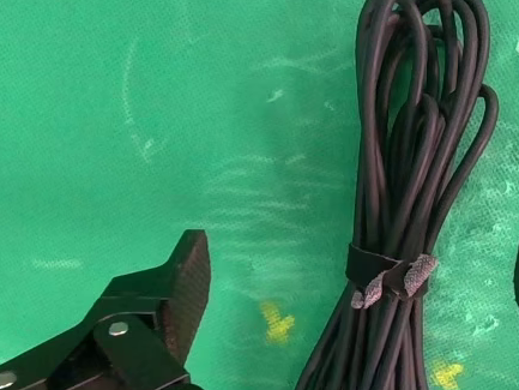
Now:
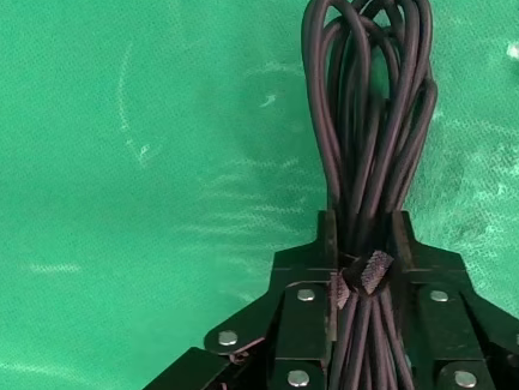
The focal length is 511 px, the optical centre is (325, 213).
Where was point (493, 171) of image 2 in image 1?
[501, 168]
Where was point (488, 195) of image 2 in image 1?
[496, 192]
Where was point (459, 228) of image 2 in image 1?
[466, 226]
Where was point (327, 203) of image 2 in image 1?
moved
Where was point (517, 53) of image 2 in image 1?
out of view
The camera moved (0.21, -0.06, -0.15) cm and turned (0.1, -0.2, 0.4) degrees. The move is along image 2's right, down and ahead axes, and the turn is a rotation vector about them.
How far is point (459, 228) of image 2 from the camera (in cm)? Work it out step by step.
Match in image 1: (466, 226)
Lens distortion: small
Without the rotation = (466, 226) rotated by (-0.1, 0.2, -0.4) degrees = (468, 226)
Disparity in x = 468 - 459 = 9 px, too small to triangulate
Depth ≈ 15.8 cm
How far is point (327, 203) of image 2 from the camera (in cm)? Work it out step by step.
Match in image 1: it moved, so can't triangulate
Depth ≈ 15.5 cm
